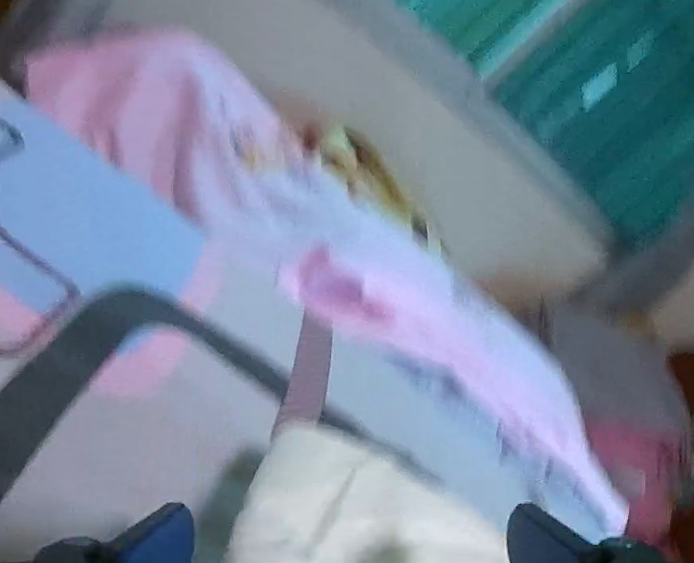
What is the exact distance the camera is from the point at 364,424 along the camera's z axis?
0.335 m

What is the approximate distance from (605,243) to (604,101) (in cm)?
46.6

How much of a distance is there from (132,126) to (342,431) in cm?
54.5

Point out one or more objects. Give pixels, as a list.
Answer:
- folded garment [362, 533]

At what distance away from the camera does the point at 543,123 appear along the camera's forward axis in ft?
5.474

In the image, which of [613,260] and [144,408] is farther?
[613,260]

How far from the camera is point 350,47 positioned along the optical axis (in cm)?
150.6

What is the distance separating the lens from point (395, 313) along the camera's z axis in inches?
20.94

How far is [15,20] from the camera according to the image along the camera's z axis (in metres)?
1.236

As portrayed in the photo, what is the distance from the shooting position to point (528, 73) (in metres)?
1.594

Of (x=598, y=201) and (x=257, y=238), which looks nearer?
(x=257, y=238)

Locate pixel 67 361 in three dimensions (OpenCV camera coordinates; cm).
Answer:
(-10.8, 2.8, 21.0)

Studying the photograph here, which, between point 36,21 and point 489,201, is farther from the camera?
point 489,201

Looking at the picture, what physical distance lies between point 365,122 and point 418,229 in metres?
0.397

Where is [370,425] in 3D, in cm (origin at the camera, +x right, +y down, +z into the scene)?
(1.3, 8.3, 33.8)

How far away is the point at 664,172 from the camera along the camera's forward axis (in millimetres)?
1735

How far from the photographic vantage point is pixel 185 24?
1.434 m

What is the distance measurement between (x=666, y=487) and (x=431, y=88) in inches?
48.55
